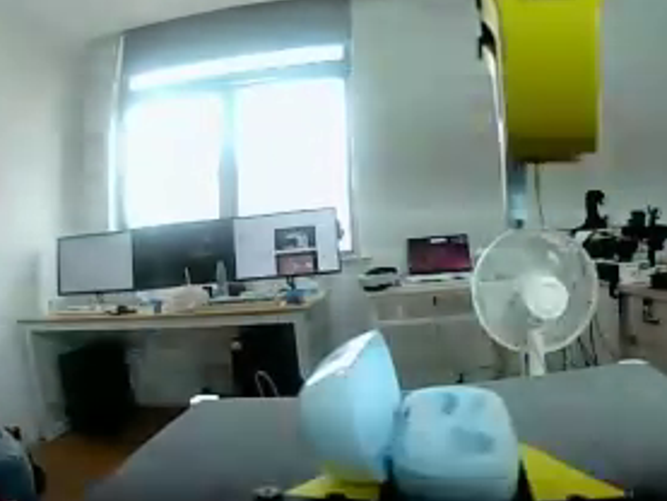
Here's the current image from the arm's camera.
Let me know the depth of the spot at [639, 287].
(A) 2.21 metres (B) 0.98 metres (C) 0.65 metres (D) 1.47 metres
D
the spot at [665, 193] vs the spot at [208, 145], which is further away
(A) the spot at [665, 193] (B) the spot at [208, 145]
B
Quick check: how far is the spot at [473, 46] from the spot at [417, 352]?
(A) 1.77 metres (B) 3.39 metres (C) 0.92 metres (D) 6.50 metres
A
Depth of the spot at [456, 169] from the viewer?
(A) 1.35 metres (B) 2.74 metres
B
